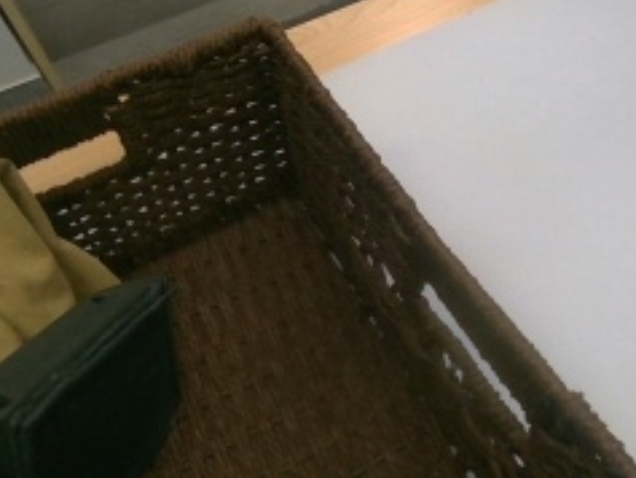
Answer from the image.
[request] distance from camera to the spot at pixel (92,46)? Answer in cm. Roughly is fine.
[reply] About 156 centimetres.
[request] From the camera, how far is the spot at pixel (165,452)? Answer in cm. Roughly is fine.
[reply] About 29 centimetres.
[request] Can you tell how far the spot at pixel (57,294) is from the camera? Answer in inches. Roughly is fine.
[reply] About 10 inches.
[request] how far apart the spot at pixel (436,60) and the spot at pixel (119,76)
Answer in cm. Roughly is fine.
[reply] About 26 centimetres.
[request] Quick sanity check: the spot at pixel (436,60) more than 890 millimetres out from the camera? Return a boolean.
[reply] False
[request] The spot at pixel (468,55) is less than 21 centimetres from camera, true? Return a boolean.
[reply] False
